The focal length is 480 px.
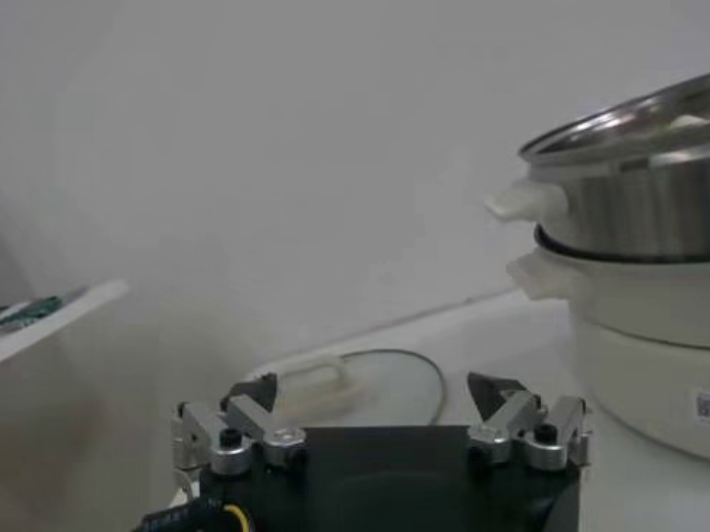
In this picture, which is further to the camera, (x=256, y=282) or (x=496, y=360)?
(x=256, y=282)

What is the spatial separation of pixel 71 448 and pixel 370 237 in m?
0.675

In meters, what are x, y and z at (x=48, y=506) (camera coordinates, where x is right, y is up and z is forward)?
(-0.590, -0.463, 0.891)

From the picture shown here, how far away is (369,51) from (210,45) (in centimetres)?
21.9

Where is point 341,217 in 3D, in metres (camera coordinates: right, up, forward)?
(-0.019, 0.071, 0.698)

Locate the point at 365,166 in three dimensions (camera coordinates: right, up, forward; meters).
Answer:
(0.014, 0.140, 0.675)

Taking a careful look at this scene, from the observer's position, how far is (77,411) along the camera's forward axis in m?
0.828

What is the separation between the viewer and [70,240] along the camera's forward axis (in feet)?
2.442

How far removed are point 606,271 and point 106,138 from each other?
0.686 meters

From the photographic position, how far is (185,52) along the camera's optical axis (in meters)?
0.655

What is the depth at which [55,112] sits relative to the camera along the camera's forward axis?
692 millimetres

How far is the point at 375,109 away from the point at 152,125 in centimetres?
32.4

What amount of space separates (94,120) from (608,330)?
714mm

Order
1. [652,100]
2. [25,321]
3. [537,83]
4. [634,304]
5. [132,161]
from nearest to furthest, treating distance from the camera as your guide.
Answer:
[634,304]
[652,100]
[25,321]
[537,83]
[132,161]

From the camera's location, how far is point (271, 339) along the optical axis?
760mm

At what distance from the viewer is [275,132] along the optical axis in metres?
0.673

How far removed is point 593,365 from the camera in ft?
1.202

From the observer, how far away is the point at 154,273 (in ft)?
2.450

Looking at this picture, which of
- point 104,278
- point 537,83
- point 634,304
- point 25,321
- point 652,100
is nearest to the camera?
point 634,304

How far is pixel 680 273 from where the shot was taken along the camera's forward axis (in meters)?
0.264

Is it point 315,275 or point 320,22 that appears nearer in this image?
point 320,22

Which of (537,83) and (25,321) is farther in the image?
(537,83)

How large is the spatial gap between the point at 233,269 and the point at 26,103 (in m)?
0.389
